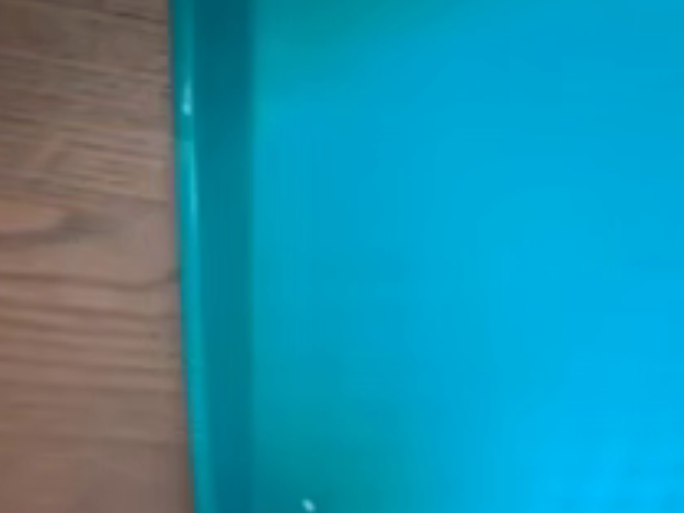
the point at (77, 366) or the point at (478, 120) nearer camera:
the point at (478, 120)
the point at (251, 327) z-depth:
0.304 m
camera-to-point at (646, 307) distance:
0.299 m
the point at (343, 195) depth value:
0.279 m
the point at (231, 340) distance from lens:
0.302 m
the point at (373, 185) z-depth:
0.276 m
